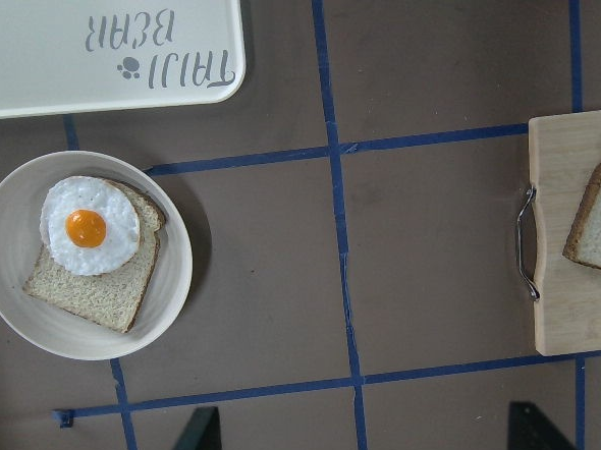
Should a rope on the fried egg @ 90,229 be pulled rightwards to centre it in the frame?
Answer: yes
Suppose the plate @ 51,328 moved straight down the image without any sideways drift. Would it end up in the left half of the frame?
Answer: yes
